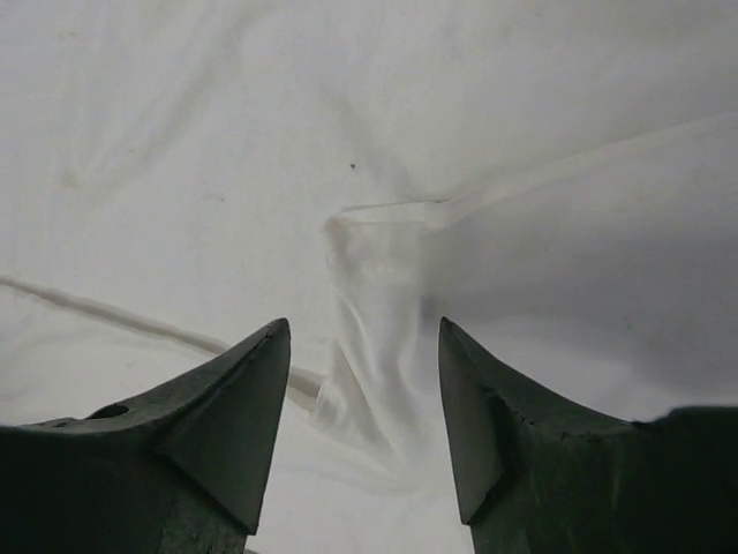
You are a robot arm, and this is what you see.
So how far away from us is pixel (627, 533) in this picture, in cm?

4.1cm

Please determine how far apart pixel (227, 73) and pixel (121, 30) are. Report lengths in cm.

6.0cm

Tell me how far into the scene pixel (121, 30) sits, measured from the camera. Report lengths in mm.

202mm

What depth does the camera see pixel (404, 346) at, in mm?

194mm

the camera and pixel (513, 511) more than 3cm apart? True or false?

true

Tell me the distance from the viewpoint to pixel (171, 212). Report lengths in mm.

220mm

